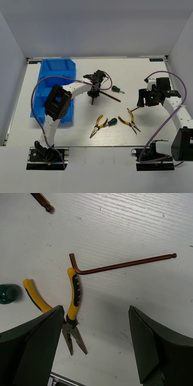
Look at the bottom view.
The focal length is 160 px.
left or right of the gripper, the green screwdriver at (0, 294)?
Left.
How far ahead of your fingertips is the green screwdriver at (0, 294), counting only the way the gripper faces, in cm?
7.1 cm.
